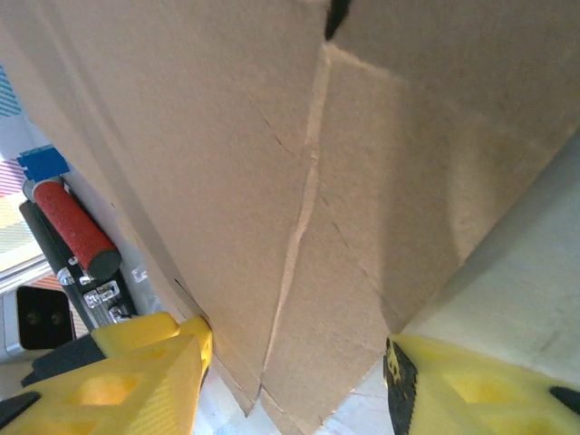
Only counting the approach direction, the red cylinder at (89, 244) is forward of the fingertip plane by 27.8 cm.
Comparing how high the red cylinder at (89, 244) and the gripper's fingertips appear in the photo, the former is higher.
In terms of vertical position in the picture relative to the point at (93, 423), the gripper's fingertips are further up.
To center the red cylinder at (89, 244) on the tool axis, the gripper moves 22.5 cm to the left and 13.0 cm down.
